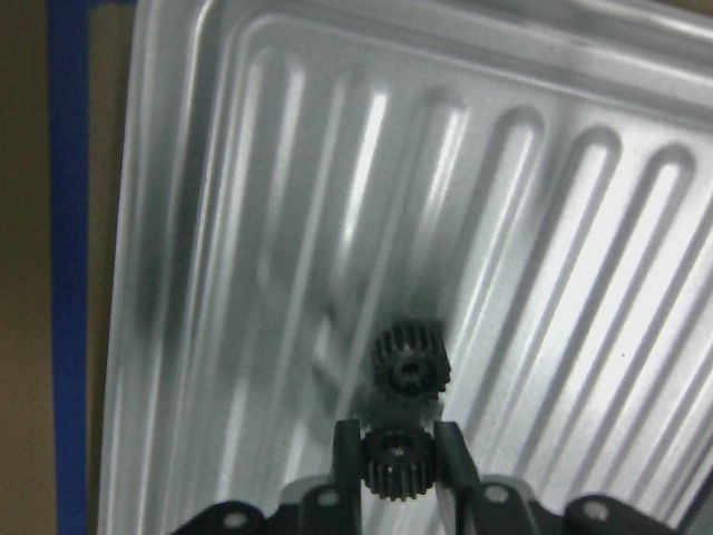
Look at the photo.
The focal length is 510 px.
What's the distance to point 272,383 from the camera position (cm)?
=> 15.4 centimetres
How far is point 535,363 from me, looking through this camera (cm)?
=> 15.2 centimetres
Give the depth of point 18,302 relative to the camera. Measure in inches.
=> 5.7 inches
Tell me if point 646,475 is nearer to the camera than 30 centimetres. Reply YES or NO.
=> YES
